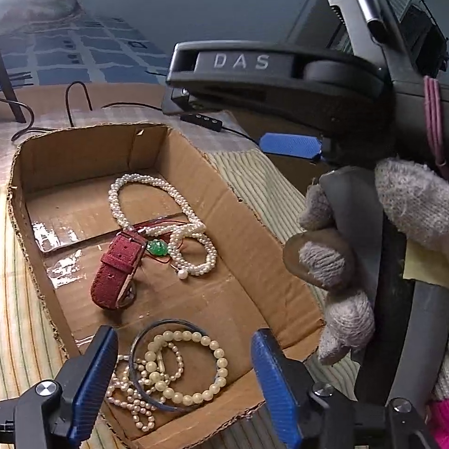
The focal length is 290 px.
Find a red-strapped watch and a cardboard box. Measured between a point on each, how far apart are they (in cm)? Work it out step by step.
Red-strapped watch: at (112, 292), depth ~ 17.8 cm
Cardboard box: at (63, 173), depth ~ 26.0 cm
Difference across the image ~ 13.0 cm
Depth difference = 26.0 - 17.8 = 8.2 cm
Straight-line distance = sqrt(difference across the image**2 + depth difference**2) = sqrt(13.0**2 + 8.2**2) = 15.4 cm
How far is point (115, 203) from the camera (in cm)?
26.2
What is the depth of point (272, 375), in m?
0.087
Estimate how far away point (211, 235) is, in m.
0.282
